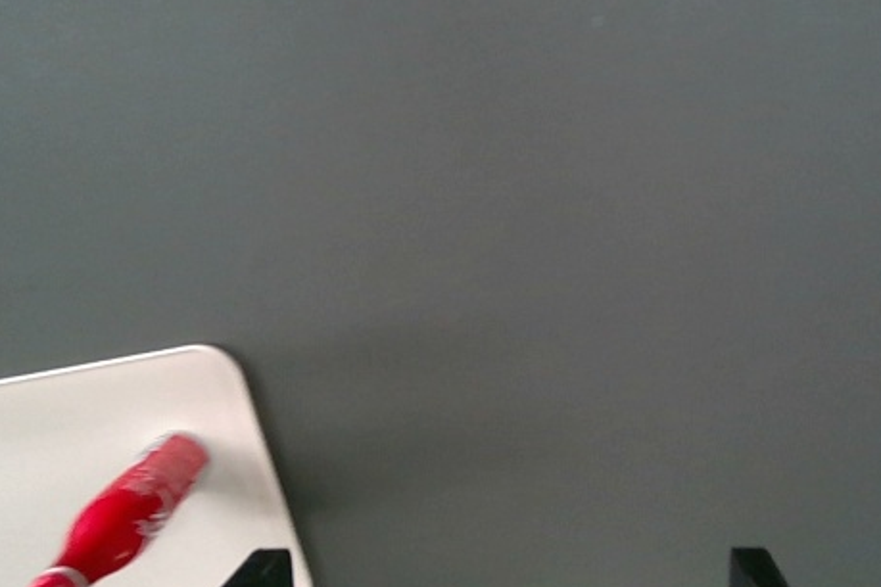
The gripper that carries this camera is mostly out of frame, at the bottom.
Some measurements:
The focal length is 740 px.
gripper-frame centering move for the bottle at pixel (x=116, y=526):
27.7cm left, 13.2cm down
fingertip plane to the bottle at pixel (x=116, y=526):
31.1cm
